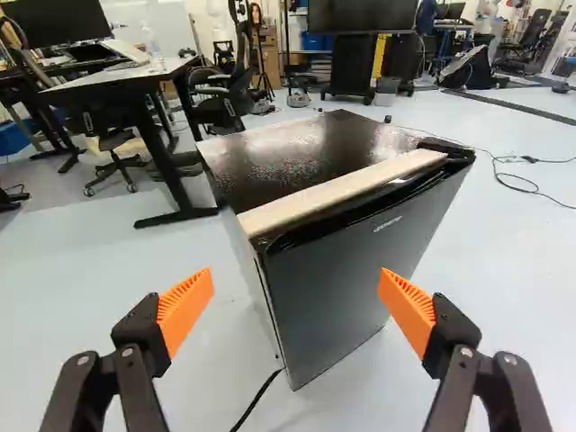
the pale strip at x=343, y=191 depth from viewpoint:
350 mm
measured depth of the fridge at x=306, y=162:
428 mm
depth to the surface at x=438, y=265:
1205 mm
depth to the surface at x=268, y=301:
358 mm
